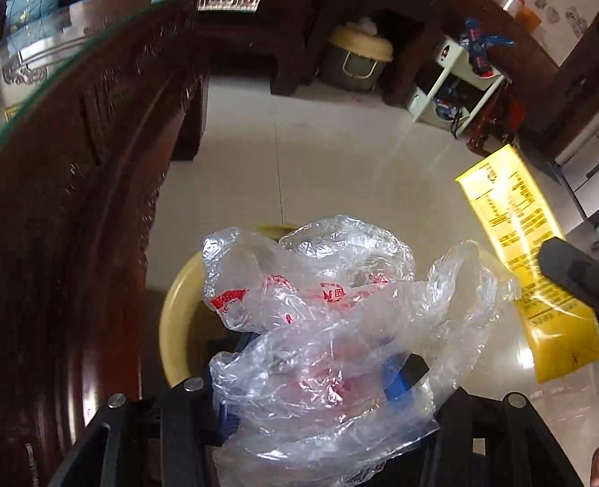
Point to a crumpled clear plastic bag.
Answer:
[324, 322]

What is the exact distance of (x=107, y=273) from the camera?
8.19 inches

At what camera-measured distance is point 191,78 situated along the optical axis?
0.461 metres

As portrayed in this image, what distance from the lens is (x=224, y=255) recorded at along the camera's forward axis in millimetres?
90

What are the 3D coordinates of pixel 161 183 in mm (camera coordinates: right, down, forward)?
(-197, -88, 349)

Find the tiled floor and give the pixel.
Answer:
(315, 152)

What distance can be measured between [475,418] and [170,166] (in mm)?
830

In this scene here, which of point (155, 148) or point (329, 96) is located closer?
point (155, 148)

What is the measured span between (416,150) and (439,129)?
40.8 centimetres

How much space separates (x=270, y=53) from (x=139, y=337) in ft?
3.338

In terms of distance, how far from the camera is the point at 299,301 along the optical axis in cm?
8.5

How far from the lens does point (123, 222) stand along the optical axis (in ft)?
0.811

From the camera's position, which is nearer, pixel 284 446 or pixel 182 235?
pixel 284 446

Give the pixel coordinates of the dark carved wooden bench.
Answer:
(69, 232)

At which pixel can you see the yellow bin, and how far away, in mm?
[177,322], 294 mm

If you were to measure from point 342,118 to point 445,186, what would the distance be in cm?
52.0

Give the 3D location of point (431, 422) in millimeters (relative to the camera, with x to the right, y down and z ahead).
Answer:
(35, 48, 56)

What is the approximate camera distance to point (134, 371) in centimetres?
21.7

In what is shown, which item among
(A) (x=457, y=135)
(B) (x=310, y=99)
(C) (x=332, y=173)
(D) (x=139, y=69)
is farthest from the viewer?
(A) (x=457, y=135)

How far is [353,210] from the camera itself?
0.803 meters

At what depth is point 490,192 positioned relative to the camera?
11.8cm
